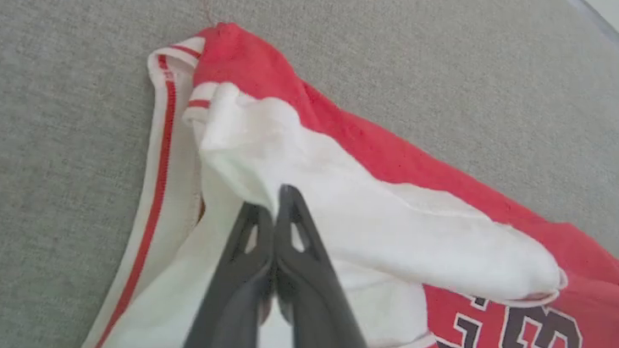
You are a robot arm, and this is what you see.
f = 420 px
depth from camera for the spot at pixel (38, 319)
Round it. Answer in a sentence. The camera sees the spot at pixel (38, 319) at a depth of 0.13 m.
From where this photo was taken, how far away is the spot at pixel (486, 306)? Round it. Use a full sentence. The camera's distance to the spot at pixel (486, 306) comes out to 0.24 m.
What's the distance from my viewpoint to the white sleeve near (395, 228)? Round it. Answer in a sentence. The camera is separated from the white sleeve near (395, 228) by 0.17 m.
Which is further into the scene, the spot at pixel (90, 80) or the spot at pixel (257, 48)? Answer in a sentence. Between the spot at pixel (90, 80) and the spot at pixel (257, 48), the object deeper in the scene is the spot at pixel (257, 48).
